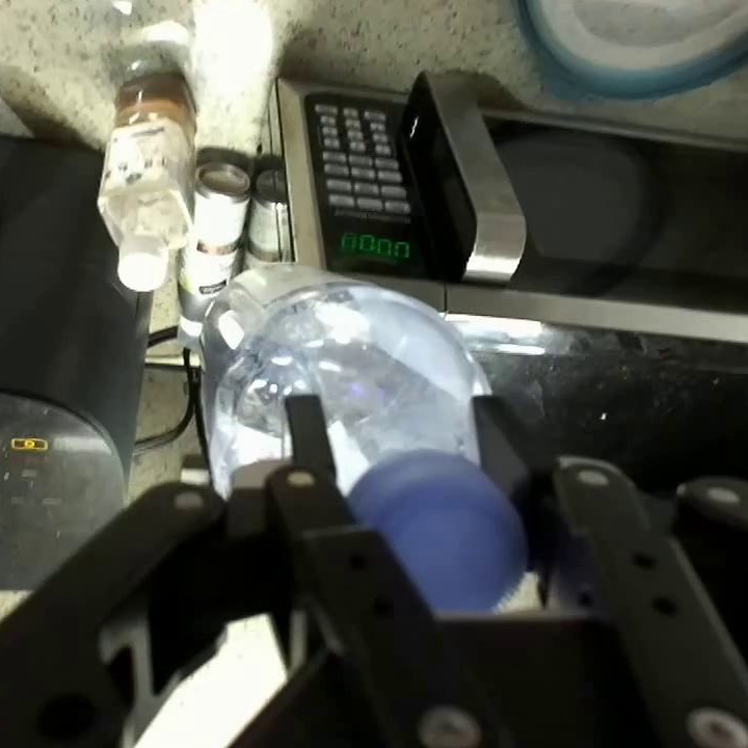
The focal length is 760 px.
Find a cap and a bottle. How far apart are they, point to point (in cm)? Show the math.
Cap: at (142, 252), depth ~ 51.7 cm
Bottle: at (148, 159), depth ~ 52.7 cm
Offset across the image ~ 6.6 cm
Depth offset = 52.7 - 51.7 = 1.0 cm
Straight-line distance = sqrt(offset across the image**2 + depth offset**2) = sqrt(6.6**2 + 1.0**2) = 6.7 cm
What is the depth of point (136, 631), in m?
0.10
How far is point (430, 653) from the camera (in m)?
0.08
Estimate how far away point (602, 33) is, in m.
0.60
